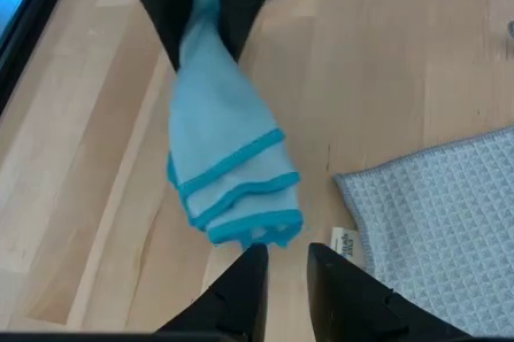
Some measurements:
[INFO] fingertip distance (the white tag at (344, 241)): 14 centimetres
